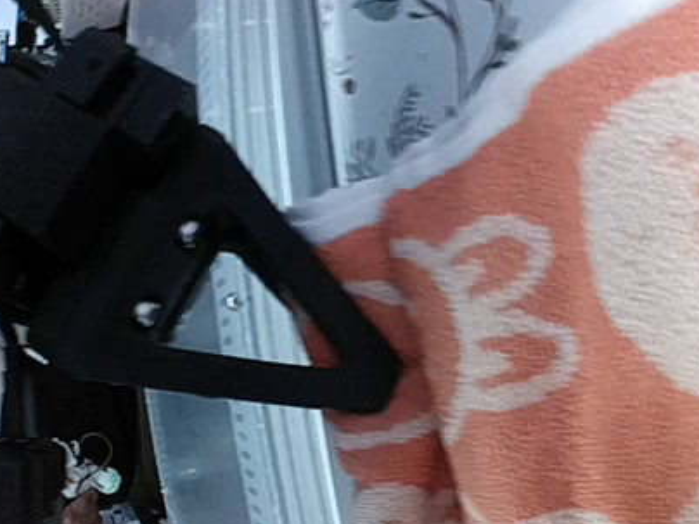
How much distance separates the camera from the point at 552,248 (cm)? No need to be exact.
Close to 10cm.
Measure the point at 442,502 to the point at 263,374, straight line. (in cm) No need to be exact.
The distance is about 5cm.
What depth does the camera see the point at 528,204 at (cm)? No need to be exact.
Looks like 11cm.
